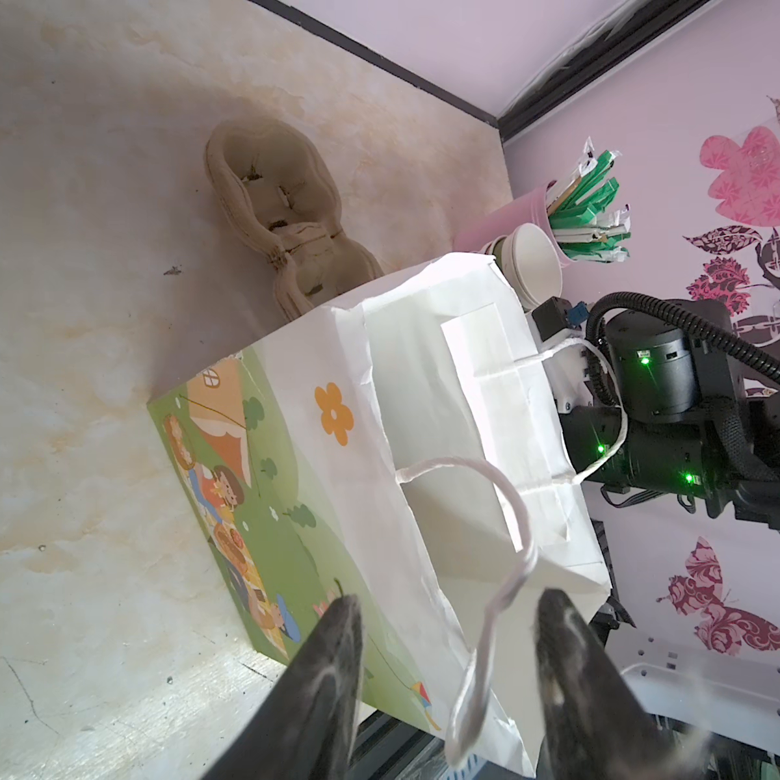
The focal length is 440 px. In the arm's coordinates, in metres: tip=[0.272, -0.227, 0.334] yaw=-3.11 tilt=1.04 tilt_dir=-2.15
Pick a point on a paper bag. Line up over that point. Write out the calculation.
Paper bag: at (333, 394)
Spot straight below the gripper: (128, 558)
Gap right in the image: about 0.016 m
Gap up in the image: about 0.068 m
Image right, in the arm's axes = (cos(yaw), sin(yaw)) = (cos(-3.11), sin(-3.11)) = (-1.000, -0.032)
Image up, in the arm's axes = (-sin(yaw), cos(yaw)) = (0.032, -1.000)
Move = gap right * image right + gap up * image up = 0.016 * (-1.000, -0.032) + 0.068 * (0.032, -1.000) = (-0.014, -0.069) m
Target = tip + move = (0.272, -0.227) + (-0.014, -0.069) = (0.258, -0.296) m
Distance to move = sqrt((-0.014)^2 + (-0.069)^2) = 0.070 m
Lined up before moving (within 0.02 m)? 0.070 >= 0.02, so no
